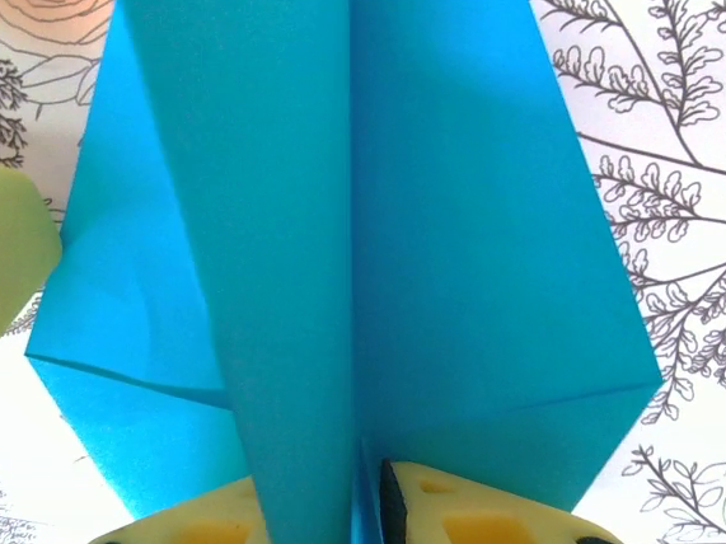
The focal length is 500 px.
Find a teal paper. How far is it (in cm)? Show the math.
Position in the image: (401, 254)
Edges: (45, 296), (632, 296)
Size in the image = 632 - 45 = 587 px
Actual size: about 11.0 cm
Depth = focal length * actual size / size in the image = 500 * 11.0 / 587 = 9.4 cm
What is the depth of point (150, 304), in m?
0.096
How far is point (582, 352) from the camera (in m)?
0.088
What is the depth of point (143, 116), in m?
0.089
